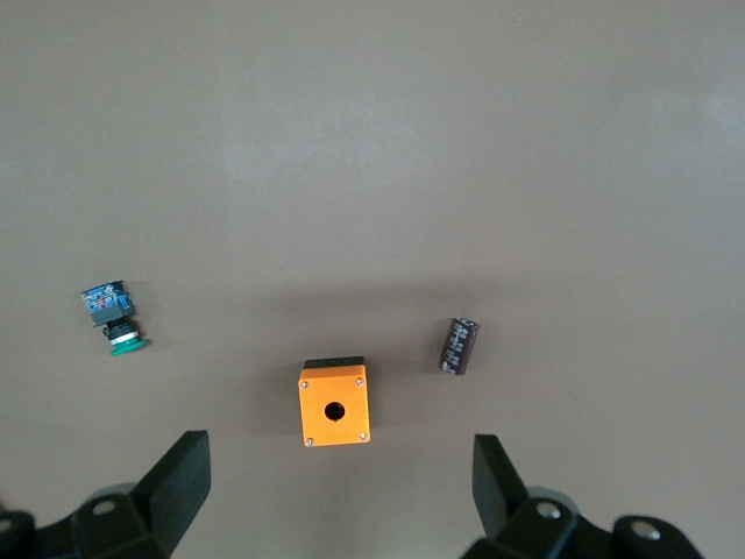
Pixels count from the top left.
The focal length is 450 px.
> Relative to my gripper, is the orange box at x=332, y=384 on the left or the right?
Looks like left.
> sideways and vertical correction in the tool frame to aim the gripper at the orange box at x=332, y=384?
It's 3.2 cm to the left and 8.6 cm down.
